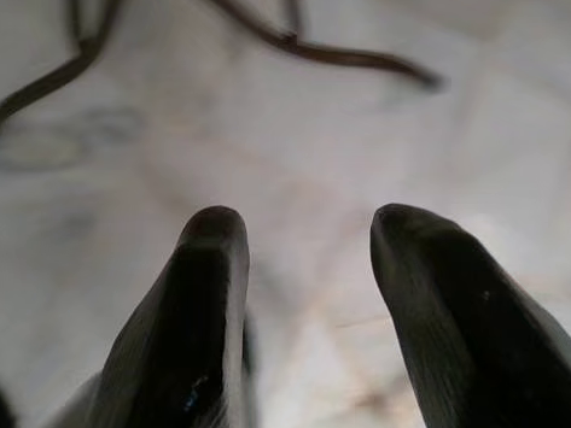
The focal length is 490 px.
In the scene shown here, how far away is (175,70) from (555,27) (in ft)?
1.999

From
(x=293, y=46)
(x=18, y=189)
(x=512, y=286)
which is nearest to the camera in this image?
(x=512, y=286)

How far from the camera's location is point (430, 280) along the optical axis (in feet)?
0.235

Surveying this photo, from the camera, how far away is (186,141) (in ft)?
2.366

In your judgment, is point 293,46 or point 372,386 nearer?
point 293,46

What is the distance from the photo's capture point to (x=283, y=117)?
728 millimetres

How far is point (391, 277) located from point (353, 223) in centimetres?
58.9

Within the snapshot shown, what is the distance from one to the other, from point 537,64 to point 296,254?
495 mm

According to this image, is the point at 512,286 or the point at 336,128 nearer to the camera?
the point at 512,286

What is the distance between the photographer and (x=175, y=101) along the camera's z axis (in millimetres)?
733

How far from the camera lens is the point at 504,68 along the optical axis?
77.3 cm

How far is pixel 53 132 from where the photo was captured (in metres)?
0.733

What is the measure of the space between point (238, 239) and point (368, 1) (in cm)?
78.5

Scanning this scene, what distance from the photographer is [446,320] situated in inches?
2.64

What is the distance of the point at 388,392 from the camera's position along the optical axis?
0.631m

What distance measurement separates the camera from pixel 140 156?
719 mm

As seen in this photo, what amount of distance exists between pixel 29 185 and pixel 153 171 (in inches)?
7.73

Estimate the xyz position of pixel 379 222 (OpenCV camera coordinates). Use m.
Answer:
(0.019, 0.002, 0.099)

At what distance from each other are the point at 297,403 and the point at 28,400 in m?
0.345

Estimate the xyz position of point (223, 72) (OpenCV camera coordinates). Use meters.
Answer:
(-0.095, -0.219, 0.741)

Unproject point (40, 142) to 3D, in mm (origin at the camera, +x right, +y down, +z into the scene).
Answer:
(-381, -111, 732)

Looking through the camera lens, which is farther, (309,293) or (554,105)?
(554,105)

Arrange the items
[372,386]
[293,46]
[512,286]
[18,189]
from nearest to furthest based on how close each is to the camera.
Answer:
[512,286]
[293,46]
[372,386]
[18,189]
